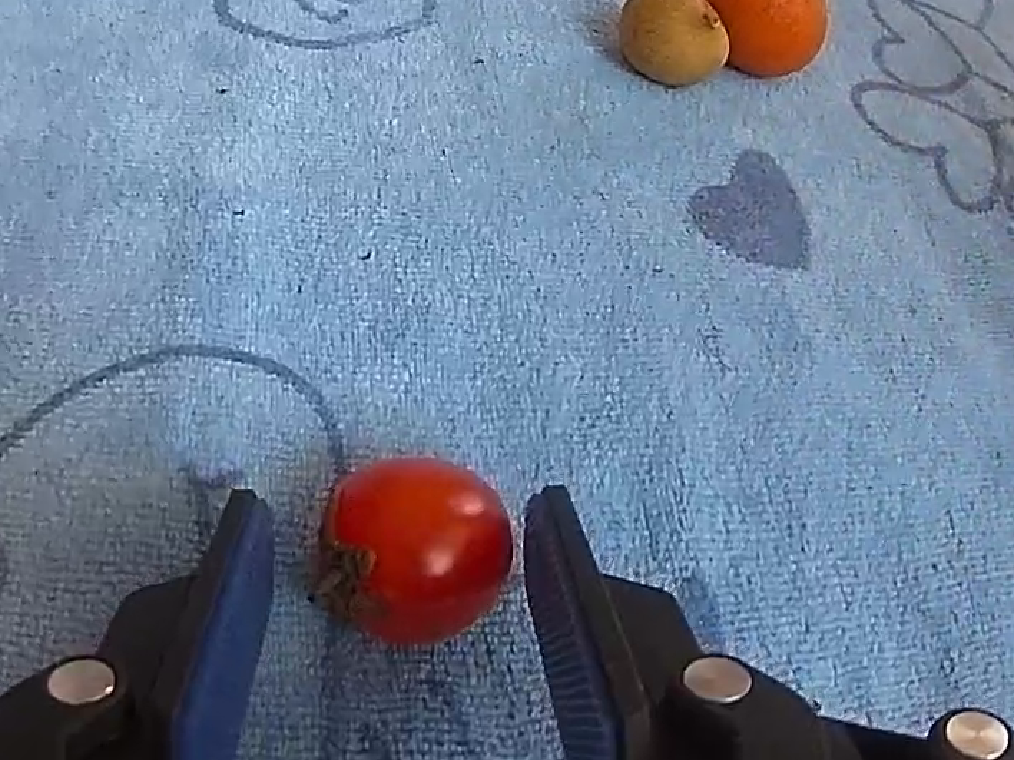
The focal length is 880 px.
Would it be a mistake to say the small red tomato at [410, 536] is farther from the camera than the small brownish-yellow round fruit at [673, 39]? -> Yes
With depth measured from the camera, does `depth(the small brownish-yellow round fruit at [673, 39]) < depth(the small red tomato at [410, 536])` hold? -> No
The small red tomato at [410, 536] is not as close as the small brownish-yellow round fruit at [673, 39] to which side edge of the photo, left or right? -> Right
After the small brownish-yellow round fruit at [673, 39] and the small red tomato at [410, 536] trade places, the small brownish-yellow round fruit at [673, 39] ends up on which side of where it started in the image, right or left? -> Left
